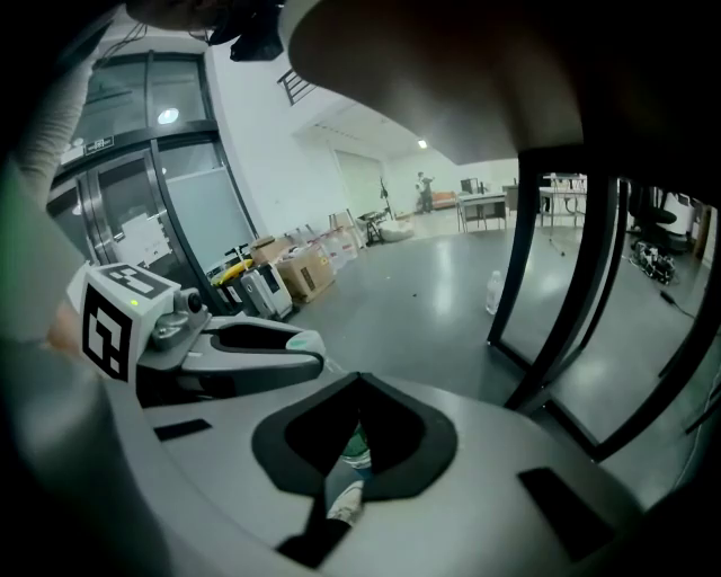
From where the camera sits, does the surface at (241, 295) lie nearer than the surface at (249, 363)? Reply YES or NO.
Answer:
NO
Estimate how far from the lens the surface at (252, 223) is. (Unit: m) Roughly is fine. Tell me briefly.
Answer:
About 2.0 m from the camera.
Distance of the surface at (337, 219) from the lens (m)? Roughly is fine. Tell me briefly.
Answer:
Maybe 2.5 m.
